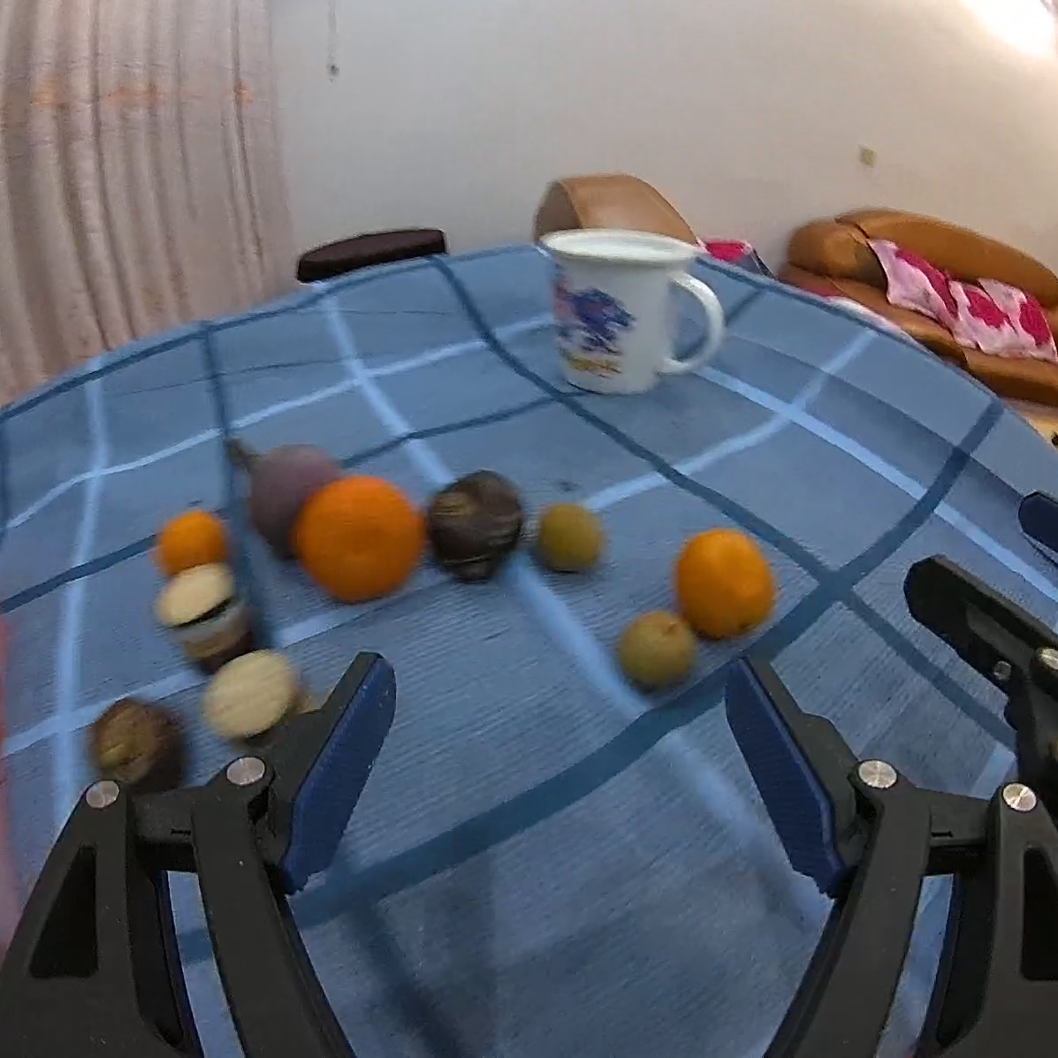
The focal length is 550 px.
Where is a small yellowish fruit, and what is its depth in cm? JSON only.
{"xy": [657, 650], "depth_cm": 16.4}
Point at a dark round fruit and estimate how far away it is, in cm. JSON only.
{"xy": [475, 522], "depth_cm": 20.8}
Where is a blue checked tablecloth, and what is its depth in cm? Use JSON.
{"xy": [551, 881], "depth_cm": 12.3}
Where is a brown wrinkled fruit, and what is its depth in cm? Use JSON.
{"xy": [135, 746], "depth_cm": 12.4}
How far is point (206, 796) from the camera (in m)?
0.062
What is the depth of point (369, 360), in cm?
37.7
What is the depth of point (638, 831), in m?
0.135
